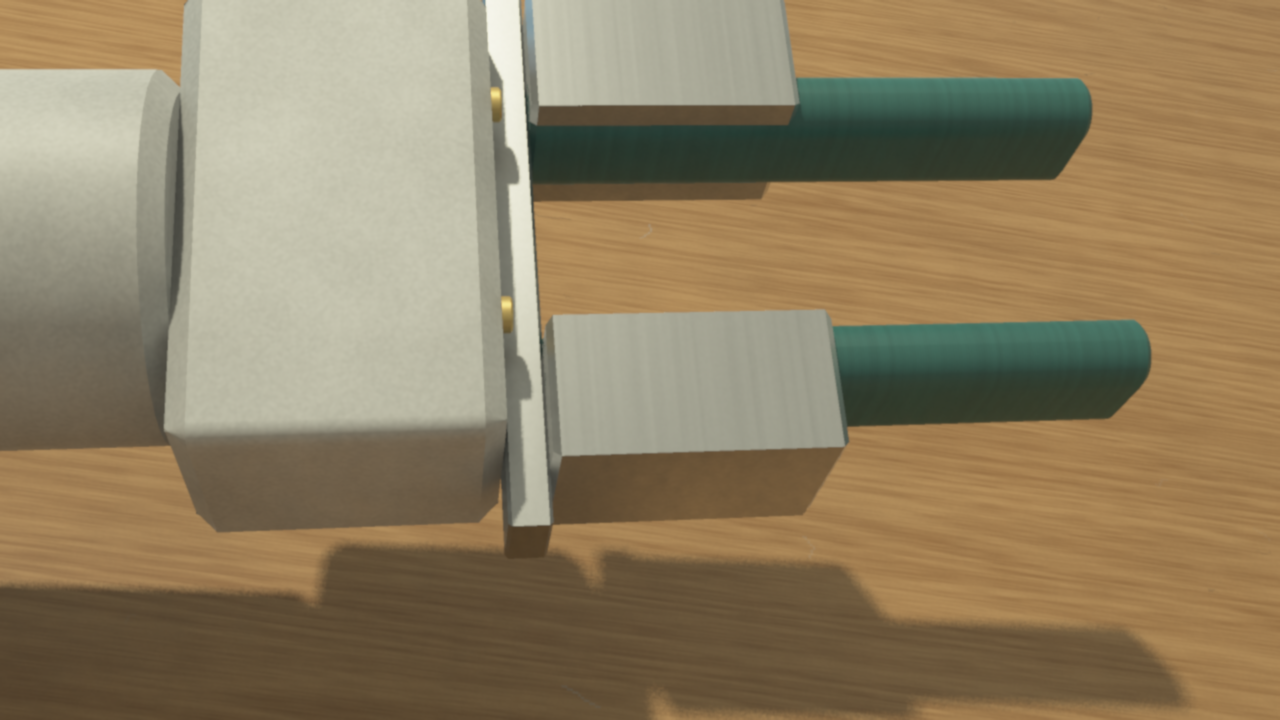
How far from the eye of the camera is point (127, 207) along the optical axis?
20.3cm

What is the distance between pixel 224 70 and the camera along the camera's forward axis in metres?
0.222

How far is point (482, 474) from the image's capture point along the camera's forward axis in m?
0.217

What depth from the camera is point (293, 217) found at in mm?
213

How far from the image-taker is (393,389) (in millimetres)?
205

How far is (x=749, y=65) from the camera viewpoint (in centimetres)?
23.9

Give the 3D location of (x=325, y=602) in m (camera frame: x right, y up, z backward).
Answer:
(-0.056, -0.044, -0.286)

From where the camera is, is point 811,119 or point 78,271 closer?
point 78,271

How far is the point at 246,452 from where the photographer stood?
20.3 cm

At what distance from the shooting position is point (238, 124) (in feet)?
0.717

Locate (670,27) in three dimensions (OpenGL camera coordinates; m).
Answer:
(0.005, 0.050, -0.240)

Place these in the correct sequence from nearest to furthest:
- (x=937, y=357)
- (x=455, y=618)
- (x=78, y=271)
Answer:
(x=78, y=271) < (x=937, y=357) < (x=455, y=618)

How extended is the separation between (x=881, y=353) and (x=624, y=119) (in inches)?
2.04

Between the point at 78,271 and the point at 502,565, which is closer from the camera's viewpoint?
the point at 78,271

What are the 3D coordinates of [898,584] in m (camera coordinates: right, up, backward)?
(0.051, -0.044, -0.313)

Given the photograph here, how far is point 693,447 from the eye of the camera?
211mm

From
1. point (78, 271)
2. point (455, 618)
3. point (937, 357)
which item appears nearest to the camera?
point (78, 271)

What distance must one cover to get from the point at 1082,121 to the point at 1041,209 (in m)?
0.193

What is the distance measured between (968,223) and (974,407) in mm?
199

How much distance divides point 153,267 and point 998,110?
12.7 centimetres

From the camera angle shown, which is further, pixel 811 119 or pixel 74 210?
pixel 811 119

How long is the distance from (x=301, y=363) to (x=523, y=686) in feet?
0.315
